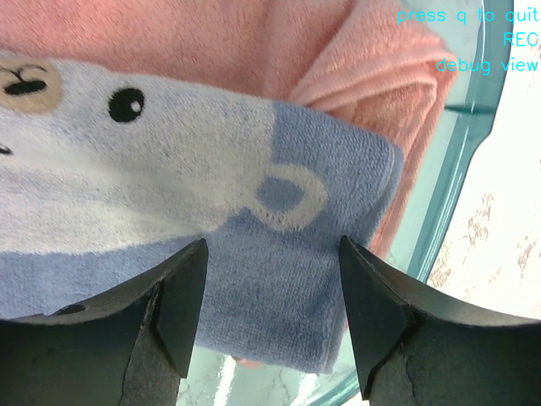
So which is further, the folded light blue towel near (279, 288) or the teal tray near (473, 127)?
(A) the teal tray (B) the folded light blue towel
A

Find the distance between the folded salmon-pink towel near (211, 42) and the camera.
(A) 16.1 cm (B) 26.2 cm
A

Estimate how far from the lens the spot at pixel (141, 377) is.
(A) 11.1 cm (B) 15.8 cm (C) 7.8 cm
C

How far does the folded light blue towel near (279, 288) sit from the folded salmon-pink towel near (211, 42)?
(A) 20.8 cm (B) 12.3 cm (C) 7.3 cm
B

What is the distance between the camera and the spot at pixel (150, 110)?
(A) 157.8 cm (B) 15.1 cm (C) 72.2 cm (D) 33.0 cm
B

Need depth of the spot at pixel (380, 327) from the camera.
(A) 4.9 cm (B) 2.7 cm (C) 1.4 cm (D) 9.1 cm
D

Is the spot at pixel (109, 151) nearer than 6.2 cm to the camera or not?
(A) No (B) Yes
A

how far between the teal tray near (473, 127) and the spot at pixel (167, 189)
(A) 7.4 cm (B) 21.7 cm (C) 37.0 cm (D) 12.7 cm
B

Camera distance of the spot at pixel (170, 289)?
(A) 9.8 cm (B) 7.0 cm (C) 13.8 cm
A

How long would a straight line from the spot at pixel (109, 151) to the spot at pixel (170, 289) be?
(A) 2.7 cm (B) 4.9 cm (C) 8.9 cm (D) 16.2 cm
C

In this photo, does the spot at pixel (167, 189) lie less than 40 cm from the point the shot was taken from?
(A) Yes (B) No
A

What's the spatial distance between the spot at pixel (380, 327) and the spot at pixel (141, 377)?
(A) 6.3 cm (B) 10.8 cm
A

